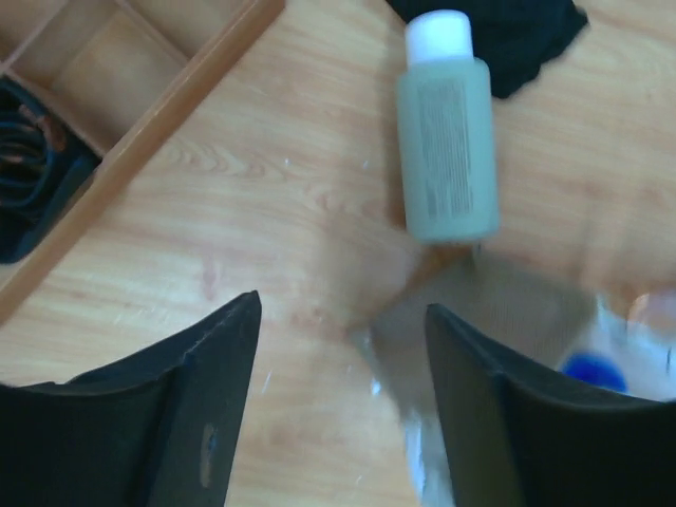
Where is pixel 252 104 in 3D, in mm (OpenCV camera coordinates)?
(-74, -123, 331)

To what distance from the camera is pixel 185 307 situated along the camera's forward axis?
13.35 inches

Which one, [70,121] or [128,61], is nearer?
[70,121]

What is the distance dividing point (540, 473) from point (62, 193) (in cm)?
29.1

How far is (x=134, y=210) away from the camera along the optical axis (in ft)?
1.077

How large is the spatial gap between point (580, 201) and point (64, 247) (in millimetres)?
431

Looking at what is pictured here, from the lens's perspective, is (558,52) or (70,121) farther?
(558,52)

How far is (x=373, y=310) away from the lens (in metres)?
0.355

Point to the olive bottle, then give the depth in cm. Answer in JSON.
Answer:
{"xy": [447, 149], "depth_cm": 28.2}

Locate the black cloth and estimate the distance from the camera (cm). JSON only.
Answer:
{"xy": [498, 32], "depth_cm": 30.8}

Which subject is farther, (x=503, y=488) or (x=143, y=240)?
(x=143, y=240)

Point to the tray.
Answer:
(158,90)

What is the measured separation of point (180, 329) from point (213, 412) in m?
0.262

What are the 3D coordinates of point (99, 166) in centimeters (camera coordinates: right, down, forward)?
(-16.6, -6.2, 27.6)

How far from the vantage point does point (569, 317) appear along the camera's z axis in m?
0.222

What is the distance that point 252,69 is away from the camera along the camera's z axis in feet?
1.076

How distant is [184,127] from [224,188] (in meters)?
0.057

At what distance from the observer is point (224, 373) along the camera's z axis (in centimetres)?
10.8

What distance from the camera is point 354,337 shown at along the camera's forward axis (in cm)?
35.5

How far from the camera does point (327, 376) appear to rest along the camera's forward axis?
0.356 meters
